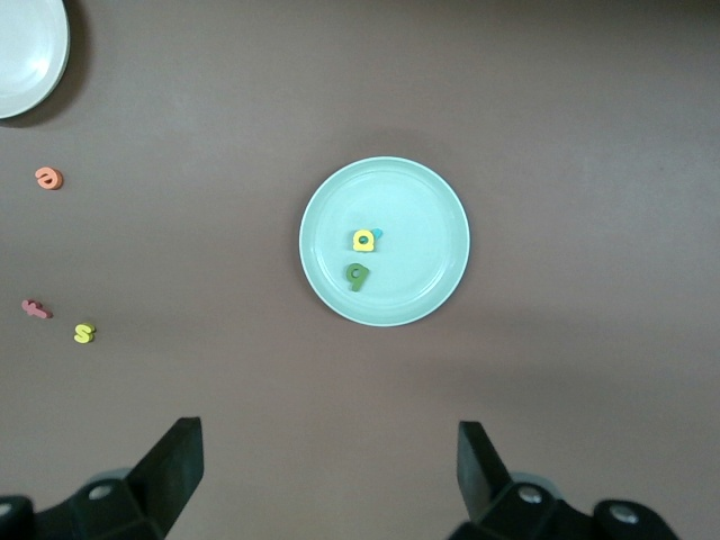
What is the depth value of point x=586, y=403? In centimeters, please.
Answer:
56.3 cm.
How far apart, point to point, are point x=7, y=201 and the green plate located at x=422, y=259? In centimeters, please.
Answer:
51.6 cm.
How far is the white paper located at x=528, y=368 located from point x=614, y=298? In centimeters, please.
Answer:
I can't spot any white paper.
